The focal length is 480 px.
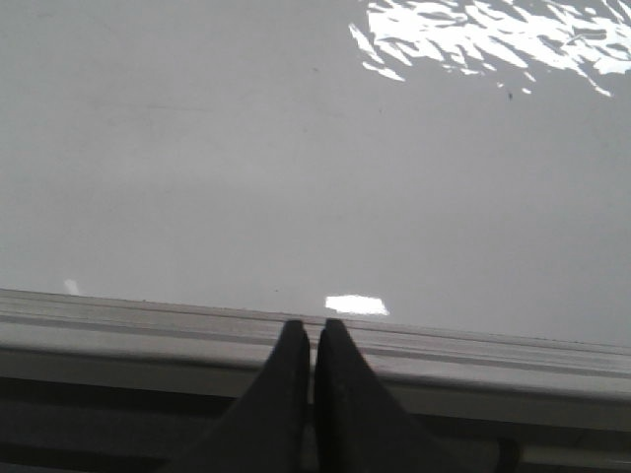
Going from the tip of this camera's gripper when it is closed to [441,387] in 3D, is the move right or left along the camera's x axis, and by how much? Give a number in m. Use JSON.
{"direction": "right", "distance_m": 0.046}

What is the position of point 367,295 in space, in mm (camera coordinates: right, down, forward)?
(20, 30, 186)

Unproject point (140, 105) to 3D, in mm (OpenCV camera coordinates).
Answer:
(-68, -43, 188)

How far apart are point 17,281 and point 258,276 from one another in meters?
0.09

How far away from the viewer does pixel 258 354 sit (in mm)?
173

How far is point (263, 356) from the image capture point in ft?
0.56

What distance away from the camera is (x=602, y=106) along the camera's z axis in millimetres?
198

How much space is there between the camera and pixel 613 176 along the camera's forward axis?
195 mm

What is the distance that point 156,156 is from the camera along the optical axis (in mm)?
187

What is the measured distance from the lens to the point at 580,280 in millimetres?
190

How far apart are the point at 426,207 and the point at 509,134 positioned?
4.5 cm

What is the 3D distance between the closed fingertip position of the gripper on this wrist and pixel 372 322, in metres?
0.07

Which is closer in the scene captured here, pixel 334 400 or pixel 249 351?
pixel 334 400

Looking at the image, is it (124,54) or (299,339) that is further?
(124,54)

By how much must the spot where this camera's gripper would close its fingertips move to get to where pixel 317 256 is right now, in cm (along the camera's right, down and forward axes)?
(0.1, -1.8, 7.0)

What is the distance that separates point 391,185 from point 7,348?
0.15m

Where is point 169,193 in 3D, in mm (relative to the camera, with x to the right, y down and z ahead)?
(-56, -9, 186)

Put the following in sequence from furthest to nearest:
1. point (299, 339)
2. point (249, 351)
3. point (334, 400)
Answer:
point (249, 351) → point (299, 339) → point (334, 400)

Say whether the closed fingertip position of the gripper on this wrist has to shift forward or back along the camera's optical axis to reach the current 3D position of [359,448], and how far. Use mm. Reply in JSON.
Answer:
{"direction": "back", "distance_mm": 50}

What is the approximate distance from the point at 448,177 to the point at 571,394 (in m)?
0.09

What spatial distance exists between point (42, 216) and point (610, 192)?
0.717ft

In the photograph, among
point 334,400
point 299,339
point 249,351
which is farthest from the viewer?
point 249,351

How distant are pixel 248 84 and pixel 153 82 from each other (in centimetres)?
3.7

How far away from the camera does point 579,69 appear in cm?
19.9

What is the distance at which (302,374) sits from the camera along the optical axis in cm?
8.8

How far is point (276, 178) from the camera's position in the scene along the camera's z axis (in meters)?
0.19

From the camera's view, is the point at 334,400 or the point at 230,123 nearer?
the point at 334,400
